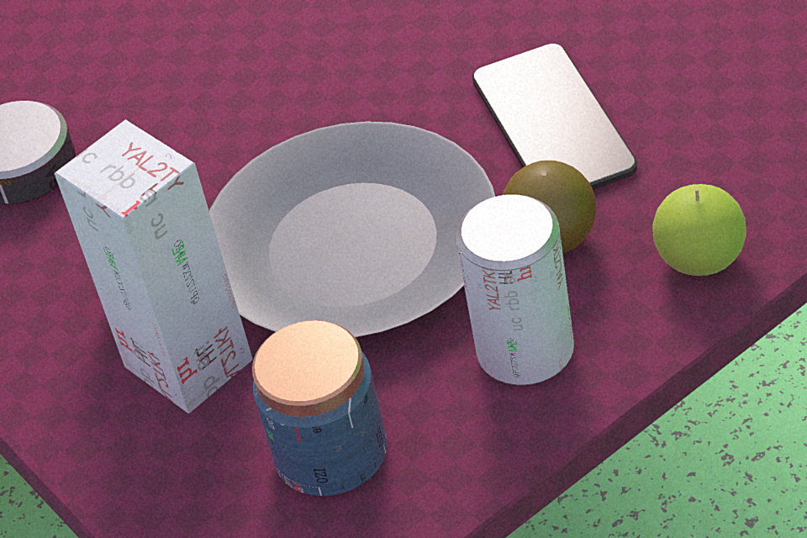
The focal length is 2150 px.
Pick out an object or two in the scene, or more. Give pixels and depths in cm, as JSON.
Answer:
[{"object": "plate", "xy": [348, 226], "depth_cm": 155.5}, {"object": "can", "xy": [516, 288], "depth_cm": 136.1}]

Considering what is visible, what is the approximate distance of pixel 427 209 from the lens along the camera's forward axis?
61.22 inches

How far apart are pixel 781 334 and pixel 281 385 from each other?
1200 millimetres

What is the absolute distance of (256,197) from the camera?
5.167 feet

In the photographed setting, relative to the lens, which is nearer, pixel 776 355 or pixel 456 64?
pixel 456 64

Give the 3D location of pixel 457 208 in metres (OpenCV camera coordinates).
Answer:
(0.039, -0.043, 1.541)

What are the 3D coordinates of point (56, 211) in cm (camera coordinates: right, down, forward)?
(-26.1, -4.3, 161.5)

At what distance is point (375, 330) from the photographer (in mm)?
1457

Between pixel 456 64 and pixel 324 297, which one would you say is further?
pixel 456 64

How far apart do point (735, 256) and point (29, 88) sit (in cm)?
60.0

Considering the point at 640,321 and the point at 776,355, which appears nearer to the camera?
the point at 640,321

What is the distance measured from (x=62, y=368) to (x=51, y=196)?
0.177 metres

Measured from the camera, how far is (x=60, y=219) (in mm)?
1608

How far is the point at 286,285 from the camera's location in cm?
152.3

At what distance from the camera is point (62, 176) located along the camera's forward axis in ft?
4.443

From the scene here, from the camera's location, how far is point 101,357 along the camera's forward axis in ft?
4.943

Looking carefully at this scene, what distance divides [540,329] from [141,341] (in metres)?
0.268

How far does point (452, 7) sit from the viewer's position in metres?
1.710
